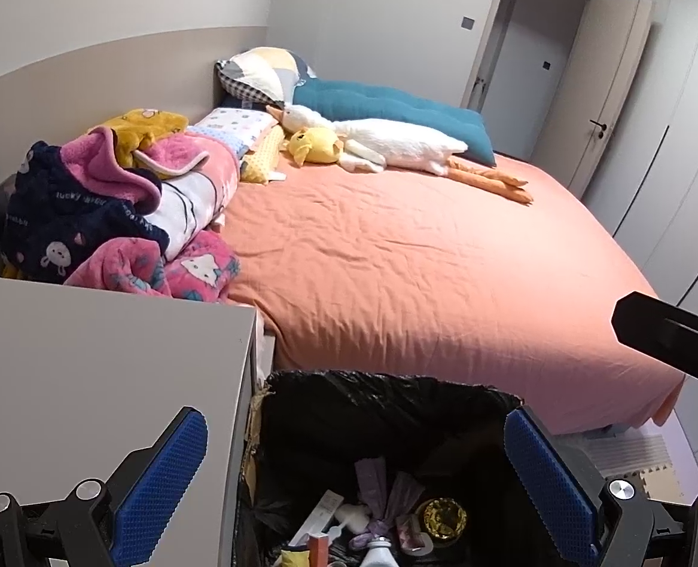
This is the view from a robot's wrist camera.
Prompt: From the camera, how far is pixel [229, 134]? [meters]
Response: 1.188 meters.

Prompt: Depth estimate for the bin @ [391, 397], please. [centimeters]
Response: 41.9 centimeters.

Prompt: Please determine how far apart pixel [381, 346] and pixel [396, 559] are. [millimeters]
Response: 451 millimeters.

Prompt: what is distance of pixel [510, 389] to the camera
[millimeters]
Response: 879 millimeters.

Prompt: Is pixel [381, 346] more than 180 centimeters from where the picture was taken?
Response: No.

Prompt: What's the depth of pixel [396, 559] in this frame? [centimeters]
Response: 41.0 centimeters.

